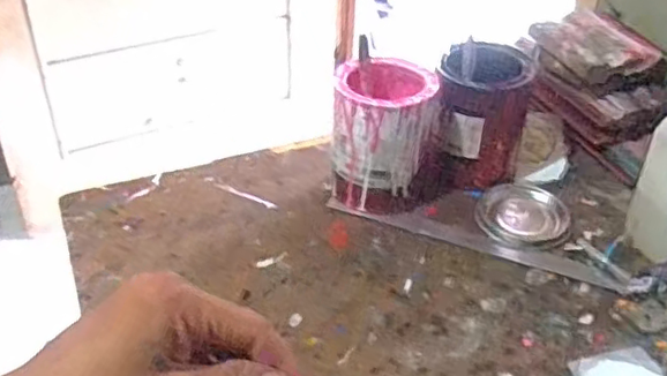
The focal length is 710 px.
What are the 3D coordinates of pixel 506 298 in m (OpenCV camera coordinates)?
(0.167, 0.107, 0.684)

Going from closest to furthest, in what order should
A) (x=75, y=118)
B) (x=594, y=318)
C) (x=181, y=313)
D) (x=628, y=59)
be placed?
(x=181, y=313)
(x=594, y=318)
(x=628, y=59)
(x=75, y=118)

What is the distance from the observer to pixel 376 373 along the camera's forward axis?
610mm

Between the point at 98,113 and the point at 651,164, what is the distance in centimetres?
126.9

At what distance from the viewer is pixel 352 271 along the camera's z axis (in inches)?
28.01

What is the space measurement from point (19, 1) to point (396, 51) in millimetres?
1514

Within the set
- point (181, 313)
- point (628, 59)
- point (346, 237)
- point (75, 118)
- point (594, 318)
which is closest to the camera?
point (181, 313)

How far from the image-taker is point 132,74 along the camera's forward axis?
5.284 feet

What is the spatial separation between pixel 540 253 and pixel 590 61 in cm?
26.1

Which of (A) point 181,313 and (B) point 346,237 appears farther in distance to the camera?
(B) point 346,237

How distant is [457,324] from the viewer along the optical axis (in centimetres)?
65.5

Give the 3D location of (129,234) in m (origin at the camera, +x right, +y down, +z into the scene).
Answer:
(-0.217, 0.050, 0.753)

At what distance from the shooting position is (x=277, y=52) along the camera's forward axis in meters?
1.758

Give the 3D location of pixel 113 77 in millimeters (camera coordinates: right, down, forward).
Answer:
(-497, -249, 1599)

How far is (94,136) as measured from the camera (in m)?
1.652

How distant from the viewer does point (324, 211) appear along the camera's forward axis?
2.590 feet

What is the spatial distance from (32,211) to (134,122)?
31.0 centimetres

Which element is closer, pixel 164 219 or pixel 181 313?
pixel 181 313

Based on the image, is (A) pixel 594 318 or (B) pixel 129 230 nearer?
(A) pixel 594 318

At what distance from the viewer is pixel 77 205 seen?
2.584 feet

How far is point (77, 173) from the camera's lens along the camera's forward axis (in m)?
1.667

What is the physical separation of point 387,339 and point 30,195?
4.120ft

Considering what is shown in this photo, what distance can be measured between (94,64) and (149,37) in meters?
0.136
